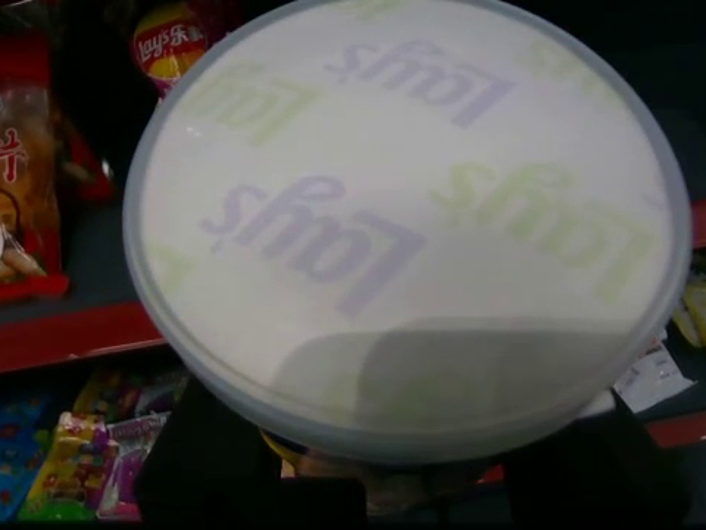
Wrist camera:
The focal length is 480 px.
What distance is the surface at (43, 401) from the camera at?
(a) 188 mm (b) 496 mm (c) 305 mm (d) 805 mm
d
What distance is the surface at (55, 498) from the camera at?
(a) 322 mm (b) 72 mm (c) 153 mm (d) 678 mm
d
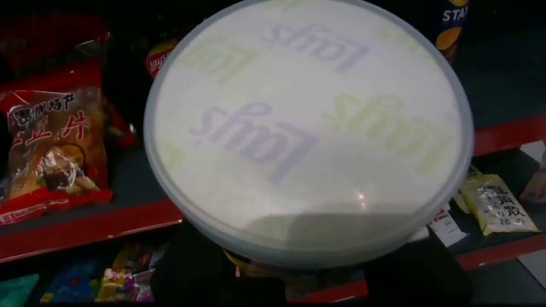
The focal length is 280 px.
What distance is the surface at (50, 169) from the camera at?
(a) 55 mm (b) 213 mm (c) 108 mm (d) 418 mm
d
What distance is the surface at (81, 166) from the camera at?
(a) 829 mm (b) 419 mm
b
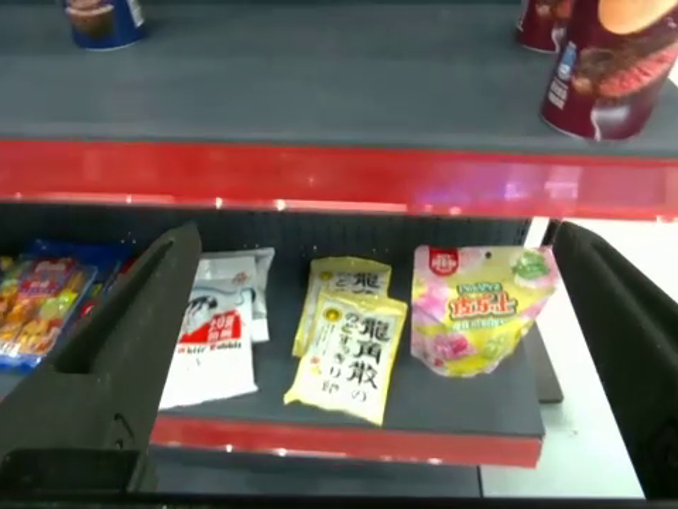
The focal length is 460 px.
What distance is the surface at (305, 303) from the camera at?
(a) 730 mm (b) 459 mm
a
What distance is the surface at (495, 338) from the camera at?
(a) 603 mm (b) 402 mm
a
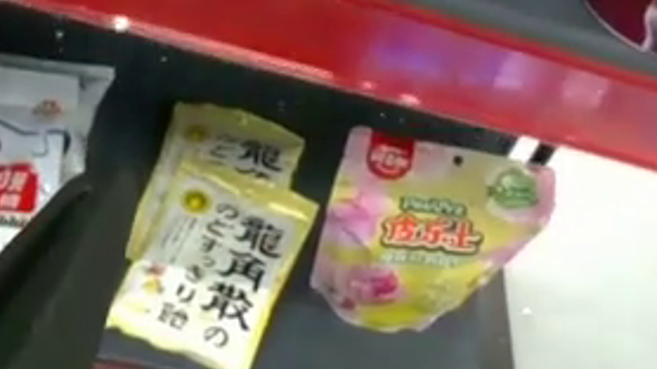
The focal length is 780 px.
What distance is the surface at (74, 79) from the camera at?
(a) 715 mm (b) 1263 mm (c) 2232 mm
a
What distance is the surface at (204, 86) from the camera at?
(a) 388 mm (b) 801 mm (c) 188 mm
b
